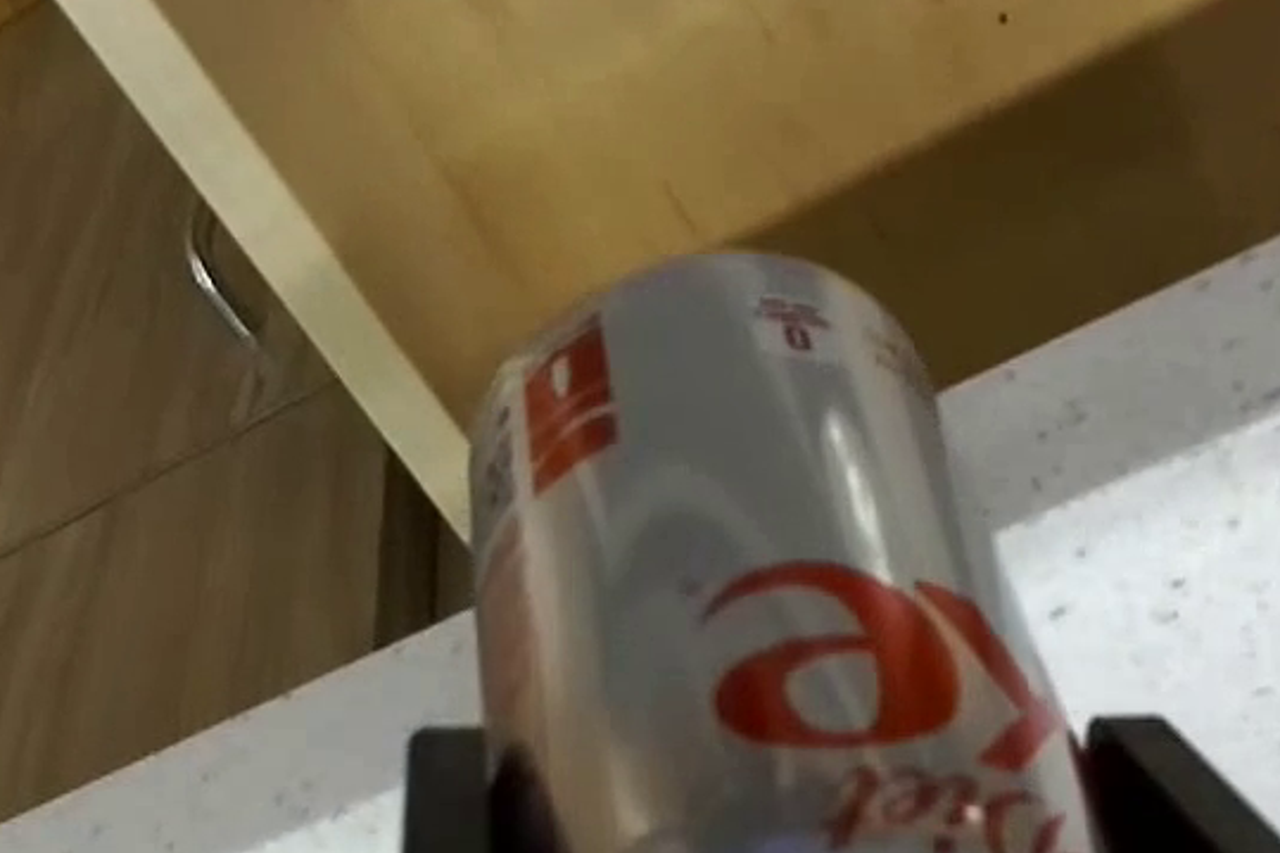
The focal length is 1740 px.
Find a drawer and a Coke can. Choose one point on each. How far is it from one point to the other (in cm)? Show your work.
Drawer: at (179, 609), depth ≈ 42.7 cm
Coke can: at (770, 704), depth ≈ 14.1 cm
Gap across the image ≈ 9.7 cm
Depth gap = 42.7 - 14.1 = 28.6 cm
Distance = √(gap across the image² + depth gap²) = √(9.7² + 28.6²) = 30.2 cm
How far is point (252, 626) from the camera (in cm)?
40.2
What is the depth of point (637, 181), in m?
0.368
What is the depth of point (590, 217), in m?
0.374
